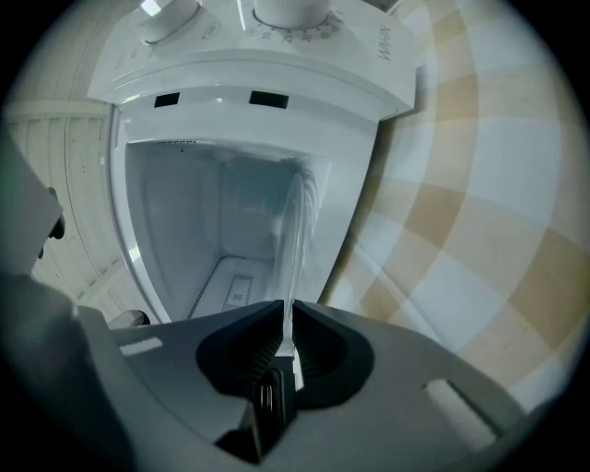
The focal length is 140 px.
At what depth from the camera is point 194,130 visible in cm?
7.1

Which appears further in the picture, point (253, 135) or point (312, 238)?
point (312, 238)

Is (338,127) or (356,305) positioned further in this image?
(356,305)

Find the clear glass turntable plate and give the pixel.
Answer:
(298,241)

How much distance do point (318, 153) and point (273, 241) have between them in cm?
32.3

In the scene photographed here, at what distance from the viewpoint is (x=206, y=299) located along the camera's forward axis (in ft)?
0.86

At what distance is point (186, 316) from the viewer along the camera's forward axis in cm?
20.0

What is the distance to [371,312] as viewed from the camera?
0.09 metres

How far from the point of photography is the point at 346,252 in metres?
0.14

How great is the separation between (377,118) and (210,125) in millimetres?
118

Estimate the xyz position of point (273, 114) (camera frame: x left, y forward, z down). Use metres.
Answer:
(0.013, 0.073, -0.077)

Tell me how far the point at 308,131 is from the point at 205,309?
33.7 centimetres

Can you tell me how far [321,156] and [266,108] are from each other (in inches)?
1.93

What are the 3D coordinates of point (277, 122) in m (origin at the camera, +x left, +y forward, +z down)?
(0.010, 0.075, -0.073)

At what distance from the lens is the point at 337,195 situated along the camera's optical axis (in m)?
0.10

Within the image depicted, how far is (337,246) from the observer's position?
122 mm

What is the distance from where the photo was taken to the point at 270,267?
39.7 centimetres

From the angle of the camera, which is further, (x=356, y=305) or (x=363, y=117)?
(x=356, y=305)
